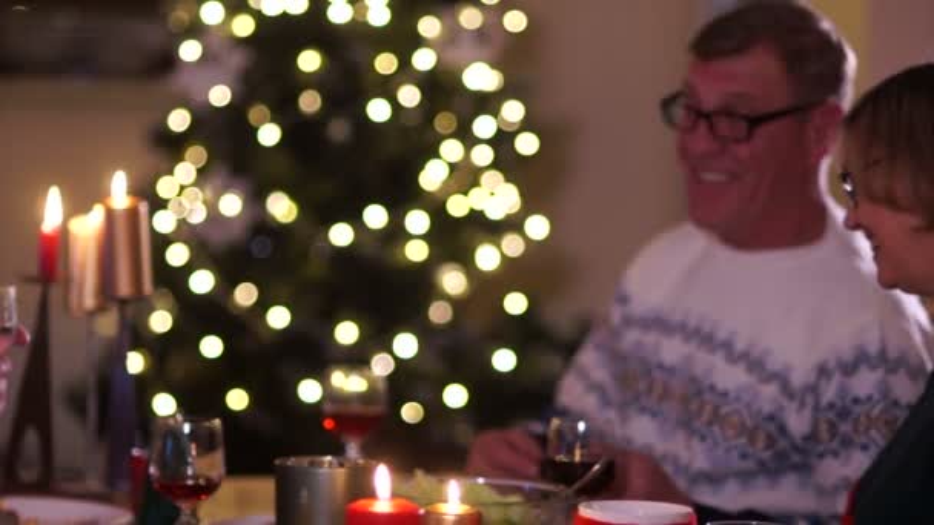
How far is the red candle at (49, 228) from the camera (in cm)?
260.4
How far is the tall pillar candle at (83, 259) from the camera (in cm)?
263.9
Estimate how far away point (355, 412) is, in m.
2.29
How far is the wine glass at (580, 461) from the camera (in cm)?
223.0
